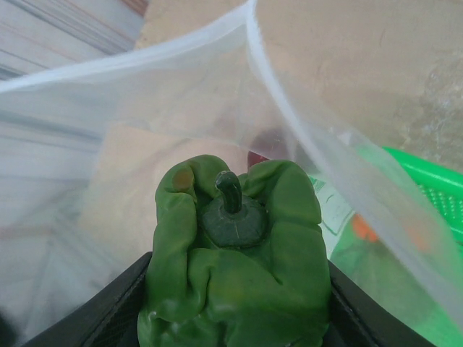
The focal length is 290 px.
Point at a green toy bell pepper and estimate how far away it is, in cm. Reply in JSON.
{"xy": [239, 275], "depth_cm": 7.7}
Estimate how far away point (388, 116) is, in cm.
32.8
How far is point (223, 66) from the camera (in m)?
0.444
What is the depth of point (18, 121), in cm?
50.3
